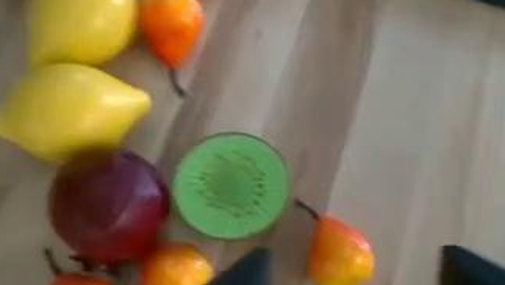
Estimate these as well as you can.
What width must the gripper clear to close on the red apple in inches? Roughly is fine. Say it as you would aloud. Two inches.
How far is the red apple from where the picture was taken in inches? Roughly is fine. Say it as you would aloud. Eight inches.
